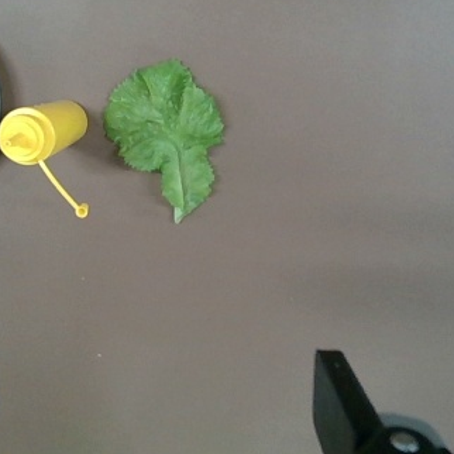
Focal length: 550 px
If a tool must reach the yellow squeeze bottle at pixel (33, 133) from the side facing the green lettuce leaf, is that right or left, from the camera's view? Right
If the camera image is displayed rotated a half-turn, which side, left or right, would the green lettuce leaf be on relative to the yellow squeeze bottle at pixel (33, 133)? Left
